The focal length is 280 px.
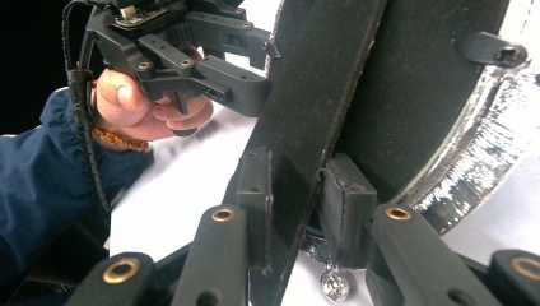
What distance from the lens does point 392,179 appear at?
8.1 cm

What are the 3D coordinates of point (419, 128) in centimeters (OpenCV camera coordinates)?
(4.6, -0.8, 8.5)

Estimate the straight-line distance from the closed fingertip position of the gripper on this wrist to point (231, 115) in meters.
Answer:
0.167

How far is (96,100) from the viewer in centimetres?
23.5

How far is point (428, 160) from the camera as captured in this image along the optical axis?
7.7cm

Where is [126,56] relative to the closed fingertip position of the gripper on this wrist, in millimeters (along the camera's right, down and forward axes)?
(-94, -64, 52)

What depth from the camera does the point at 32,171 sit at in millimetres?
262

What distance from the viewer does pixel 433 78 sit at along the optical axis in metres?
0.092

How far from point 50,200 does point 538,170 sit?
36.7cm

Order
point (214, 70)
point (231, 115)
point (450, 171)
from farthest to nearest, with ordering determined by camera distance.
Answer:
point (231, 115) → point (214, 70) → point (450, 171)

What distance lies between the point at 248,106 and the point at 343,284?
0.320ft

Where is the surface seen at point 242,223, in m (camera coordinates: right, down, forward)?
(-0.006, 0.016, 0.064)

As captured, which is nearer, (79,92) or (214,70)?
(214,70)

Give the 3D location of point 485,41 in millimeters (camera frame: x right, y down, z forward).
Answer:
(62, -32, 79)

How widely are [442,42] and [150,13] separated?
16.7 cm

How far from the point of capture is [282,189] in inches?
3.84

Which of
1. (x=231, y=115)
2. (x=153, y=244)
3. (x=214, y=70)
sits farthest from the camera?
(x=231, y=115)

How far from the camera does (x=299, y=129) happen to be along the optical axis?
0.316ft

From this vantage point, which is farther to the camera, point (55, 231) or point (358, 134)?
point (55, 231)

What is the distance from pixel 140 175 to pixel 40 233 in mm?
115

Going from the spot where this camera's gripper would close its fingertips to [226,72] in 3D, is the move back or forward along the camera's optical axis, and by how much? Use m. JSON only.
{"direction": "forward", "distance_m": 0.034}

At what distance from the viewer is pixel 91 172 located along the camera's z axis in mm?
265

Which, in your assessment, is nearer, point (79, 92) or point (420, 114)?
point (420, 114)

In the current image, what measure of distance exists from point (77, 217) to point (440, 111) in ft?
1.172

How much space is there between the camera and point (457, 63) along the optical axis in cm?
8.7

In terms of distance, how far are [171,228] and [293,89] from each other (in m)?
0.165

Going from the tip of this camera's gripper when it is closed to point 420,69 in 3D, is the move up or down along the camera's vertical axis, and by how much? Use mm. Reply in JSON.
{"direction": "up", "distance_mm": 35}
